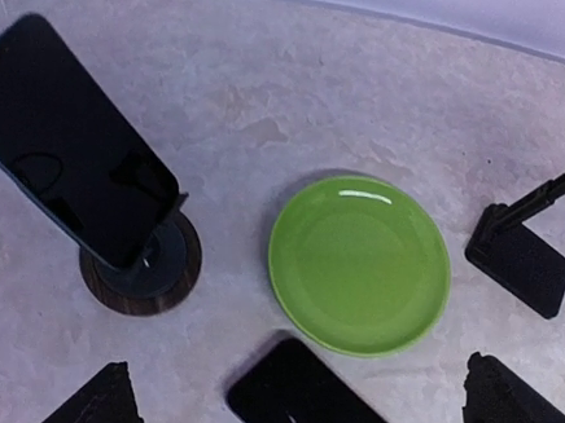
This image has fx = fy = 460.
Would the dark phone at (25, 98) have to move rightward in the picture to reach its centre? yes
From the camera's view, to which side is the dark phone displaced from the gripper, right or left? left
